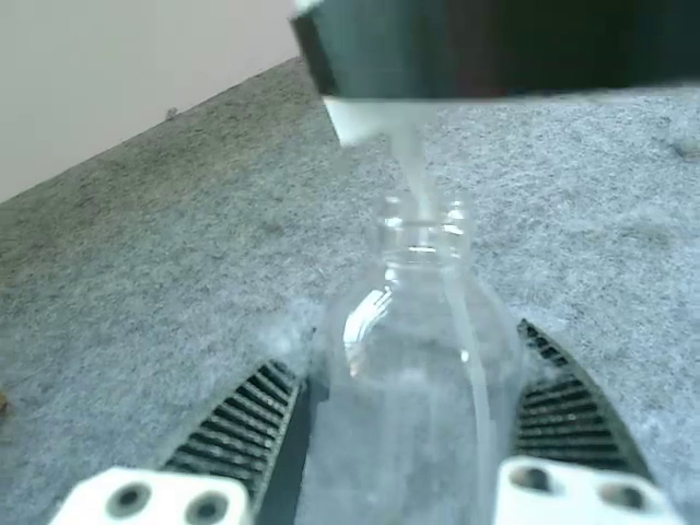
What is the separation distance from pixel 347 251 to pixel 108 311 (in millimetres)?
145

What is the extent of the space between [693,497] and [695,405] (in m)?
0.038

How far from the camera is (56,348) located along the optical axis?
0.910ft

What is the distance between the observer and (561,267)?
0.260 metres

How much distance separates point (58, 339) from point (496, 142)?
1.003 feet

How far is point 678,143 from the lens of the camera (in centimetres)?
31.5

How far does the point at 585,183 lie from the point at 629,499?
268 mm

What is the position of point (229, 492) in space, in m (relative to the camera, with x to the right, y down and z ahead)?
(-0.018, 0.035, 0.075)

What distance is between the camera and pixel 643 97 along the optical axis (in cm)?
35.8

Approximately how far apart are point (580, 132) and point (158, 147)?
0.333 meters

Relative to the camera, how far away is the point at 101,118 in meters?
0.430

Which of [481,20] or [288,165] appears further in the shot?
[288,165]

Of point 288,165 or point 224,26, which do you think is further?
point 224,26

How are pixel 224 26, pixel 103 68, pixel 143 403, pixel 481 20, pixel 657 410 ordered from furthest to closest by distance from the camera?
1. pixel 224 26
2. pixel 103 68
3. pixel 143 403
4. pixel 657 410
5. pixel 481 20

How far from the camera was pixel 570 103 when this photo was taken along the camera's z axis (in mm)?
371

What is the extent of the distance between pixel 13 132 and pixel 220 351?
0.926ft

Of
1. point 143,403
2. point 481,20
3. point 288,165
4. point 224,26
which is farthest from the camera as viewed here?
point 224,26

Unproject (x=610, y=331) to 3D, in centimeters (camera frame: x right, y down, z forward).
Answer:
(12.0, 3.2, 22.8)

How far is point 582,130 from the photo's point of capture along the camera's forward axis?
0.343m

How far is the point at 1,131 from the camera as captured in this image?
0.385 m

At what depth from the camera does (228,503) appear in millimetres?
73

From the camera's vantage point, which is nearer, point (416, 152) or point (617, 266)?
point (617, 266)

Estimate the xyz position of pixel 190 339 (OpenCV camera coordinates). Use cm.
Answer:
(-8.5, 4.2, 26.6)
